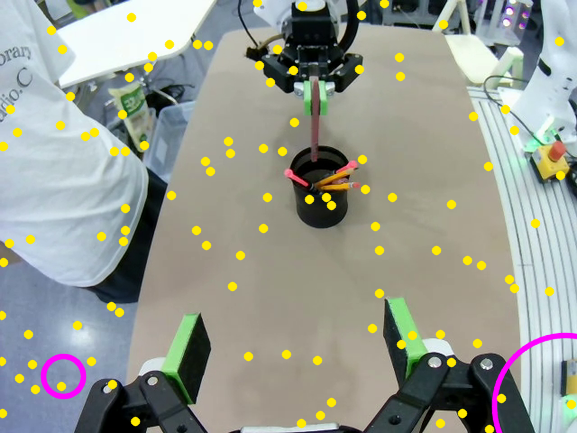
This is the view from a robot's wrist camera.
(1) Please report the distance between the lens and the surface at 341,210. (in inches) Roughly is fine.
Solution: 19
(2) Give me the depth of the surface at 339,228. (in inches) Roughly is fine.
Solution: 20
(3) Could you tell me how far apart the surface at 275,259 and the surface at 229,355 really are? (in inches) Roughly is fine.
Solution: 6
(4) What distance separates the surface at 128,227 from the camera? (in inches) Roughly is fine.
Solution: 25
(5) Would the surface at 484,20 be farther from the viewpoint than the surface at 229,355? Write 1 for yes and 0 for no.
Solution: 1
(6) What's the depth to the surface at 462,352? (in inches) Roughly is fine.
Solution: 16
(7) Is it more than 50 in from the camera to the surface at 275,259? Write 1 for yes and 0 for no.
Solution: 0
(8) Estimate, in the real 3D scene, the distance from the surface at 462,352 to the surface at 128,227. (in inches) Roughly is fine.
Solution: 26
